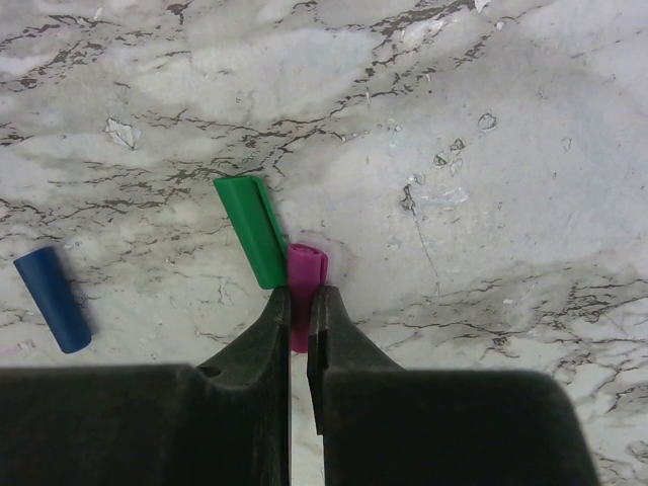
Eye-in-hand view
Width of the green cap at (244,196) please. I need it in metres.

0.014 m or so.

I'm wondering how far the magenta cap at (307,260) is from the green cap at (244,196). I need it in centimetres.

3.0 cm or so.

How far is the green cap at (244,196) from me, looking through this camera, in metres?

The camera is 0.131 m from the green cap at (244,196).

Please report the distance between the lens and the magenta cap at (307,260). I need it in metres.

Maybe 0.136 m.

